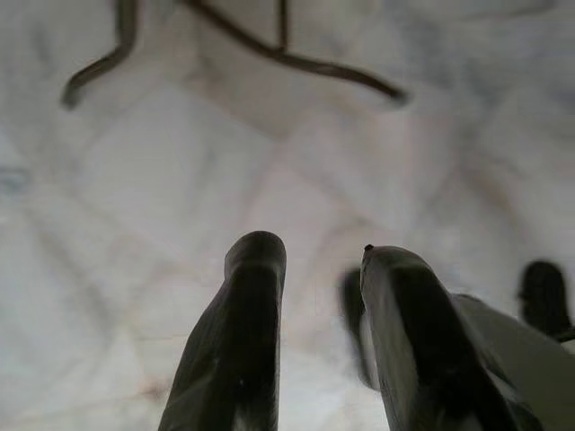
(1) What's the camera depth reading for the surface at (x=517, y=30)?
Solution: I'd estimate 816 millimetres.
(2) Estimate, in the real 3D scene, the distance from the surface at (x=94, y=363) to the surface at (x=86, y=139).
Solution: The distance is about 478 millimetres.
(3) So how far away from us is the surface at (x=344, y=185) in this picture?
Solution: Somewhere near 671 millimetres.
